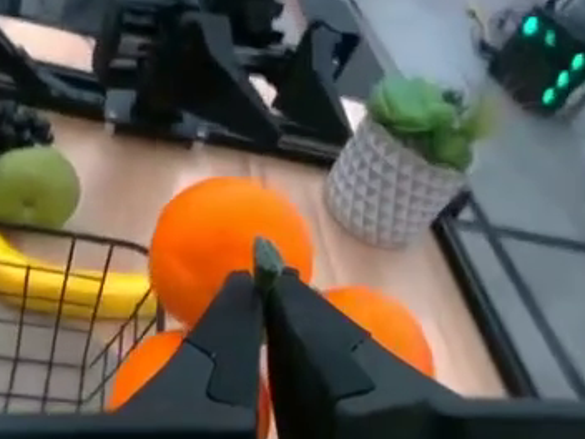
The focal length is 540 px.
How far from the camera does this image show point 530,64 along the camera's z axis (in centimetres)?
367.1

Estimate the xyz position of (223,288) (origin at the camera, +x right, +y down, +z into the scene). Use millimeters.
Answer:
(-13, 12, 97)

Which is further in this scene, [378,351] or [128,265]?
[128,265]

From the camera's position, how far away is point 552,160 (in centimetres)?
327.3

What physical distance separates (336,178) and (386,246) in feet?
0.324

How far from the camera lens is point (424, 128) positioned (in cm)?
57.7

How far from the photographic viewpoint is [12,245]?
1.449 ft

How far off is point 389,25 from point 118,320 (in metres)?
3.817

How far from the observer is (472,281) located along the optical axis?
657 millimetres

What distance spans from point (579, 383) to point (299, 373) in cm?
225.5

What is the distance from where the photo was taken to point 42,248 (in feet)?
1.506

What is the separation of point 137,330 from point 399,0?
4.414m

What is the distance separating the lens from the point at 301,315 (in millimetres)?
87

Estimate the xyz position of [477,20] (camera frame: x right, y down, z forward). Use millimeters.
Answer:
(1487, -1624, 4619)

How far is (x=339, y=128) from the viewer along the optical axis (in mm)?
340

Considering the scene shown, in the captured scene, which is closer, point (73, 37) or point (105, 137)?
point (105, 137)

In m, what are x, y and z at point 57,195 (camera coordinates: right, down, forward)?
(-0.205, -0.021, 0.444)

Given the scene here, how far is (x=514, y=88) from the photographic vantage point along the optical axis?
3.767m

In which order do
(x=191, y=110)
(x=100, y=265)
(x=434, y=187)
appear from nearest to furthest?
(x=191, y=110) → (x=100, y=265) → (x=434, y=187)

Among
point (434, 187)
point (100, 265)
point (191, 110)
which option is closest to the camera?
point (191, 110)

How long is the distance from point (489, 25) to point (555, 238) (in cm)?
238.0

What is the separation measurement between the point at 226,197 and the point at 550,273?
256.9 cm
